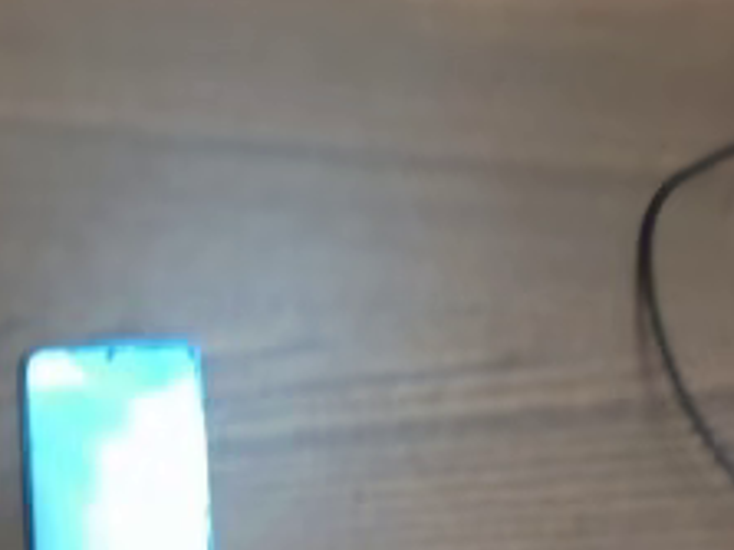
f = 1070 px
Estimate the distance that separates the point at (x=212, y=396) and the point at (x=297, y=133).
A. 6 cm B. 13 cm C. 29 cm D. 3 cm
B

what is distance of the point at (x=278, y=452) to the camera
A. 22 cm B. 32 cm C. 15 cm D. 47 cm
D

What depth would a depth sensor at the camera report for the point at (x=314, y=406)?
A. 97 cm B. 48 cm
B

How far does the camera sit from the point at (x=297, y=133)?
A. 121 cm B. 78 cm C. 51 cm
C

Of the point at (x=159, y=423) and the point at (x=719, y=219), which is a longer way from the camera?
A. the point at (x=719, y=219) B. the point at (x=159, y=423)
A

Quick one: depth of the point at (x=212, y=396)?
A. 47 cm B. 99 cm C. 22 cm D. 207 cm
A

